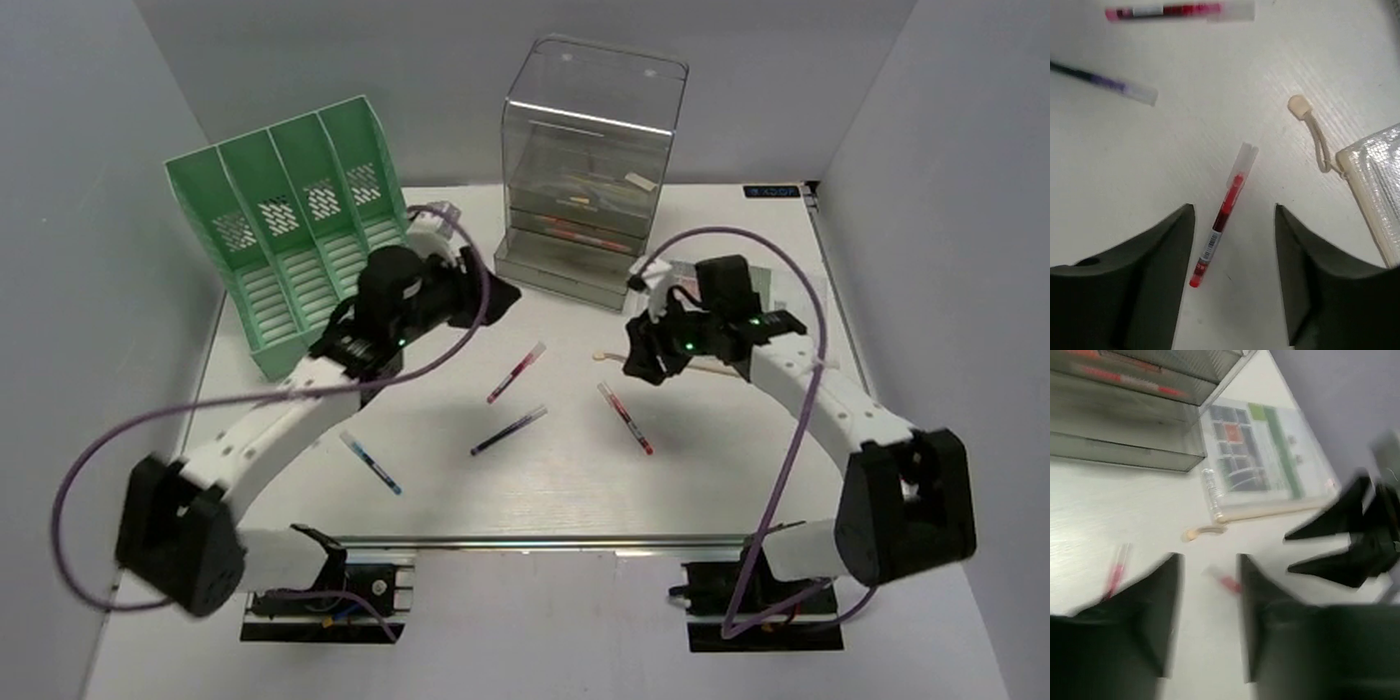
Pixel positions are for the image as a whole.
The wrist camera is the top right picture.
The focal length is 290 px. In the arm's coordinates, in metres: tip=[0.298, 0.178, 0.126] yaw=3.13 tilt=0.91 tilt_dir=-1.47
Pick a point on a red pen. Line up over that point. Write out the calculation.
Red pen: at (1222, 218)
Going straight down, the gripper lands at: (1255, 199)
Gap right in the picture ≈ -0.029 m
Gap up in the picture ≈ -0.017 m
Picture right, in the arm's axes = (cos(yaw), sin(yaw)) = (cos(3.13), sin(3.13)) = (-1.000, 0.012)
Picture up, in the arm's axes = (-sin(yaw), cos(yaw)) = (-0.012, -1.000)
Move = gap right · picture right + gap up · picture up = -0.029 · (-1.000, 0.012) + (-0.017) · (-0.012, -1.000) = (0.029, 0.017) m
Goal = tip + move = (0.298, 0.178) + (0.029, 0.017) = (0.327, 0.195) m
Distance to move = √(0.029² + 0.017²) = 0.034 m
Already lined up (within 0.02 m)? 0.034 ≥ 0.02, so no
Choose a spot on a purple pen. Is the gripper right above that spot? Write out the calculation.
Purple pen: at (1086, 76)
Going straight down, the gripper lands at: (1255, 199)
Gap right in the picture ≈ -0.165 m
Gap up in the picture ≈ 0.117 m
Picture right, in the arm's axes = (cos(yaw), sin(yaw)) = (cos(3.13), sin(3.13)) = (-1.000, 0.012)
Picture up, in the arm's axes = (-sin(yaw), cos(yaw)) = (-0.012, -1.000)
Move = gap right · picture right + gap up · picture up = -0.165 · (-1.000, 0.012) + 0.117 · (-0.012, -1.000) = (0.164, -0.119) m
Goal = tip + move = (0.298, 0.178) + (0.164, -0.119) = (0.462, 0.059) m
Distance to move = √(0.164² + (-0.119)²) = 0.203 m
Lined up (within 0.02 m)? 0.203 ≥ 0.02, so no
